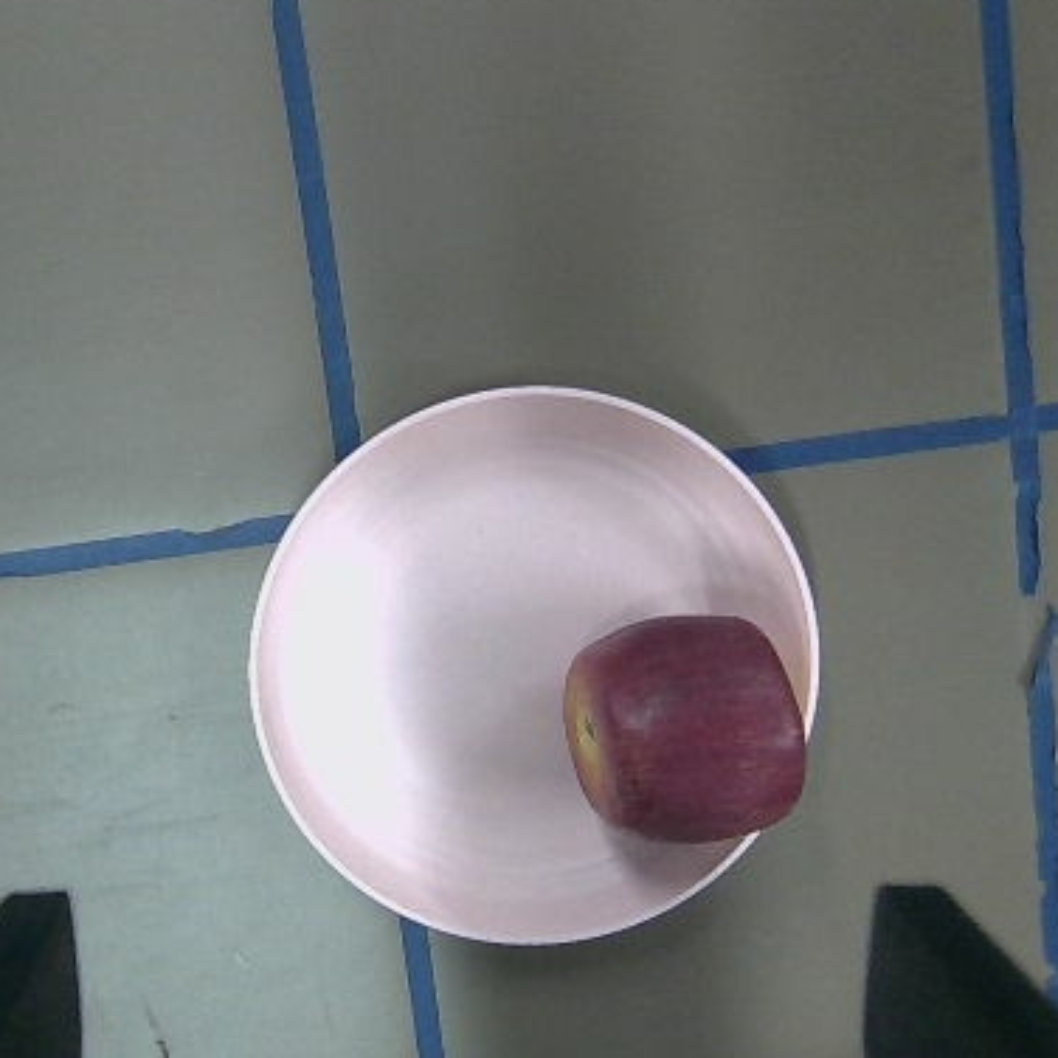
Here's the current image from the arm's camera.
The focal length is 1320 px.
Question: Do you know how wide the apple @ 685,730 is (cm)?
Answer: 7.9

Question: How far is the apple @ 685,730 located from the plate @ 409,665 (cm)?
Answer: 11.0

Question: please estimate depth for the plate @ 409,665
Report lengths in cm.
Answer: 47.9

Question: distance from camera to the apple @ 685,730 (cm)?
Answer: 40.8

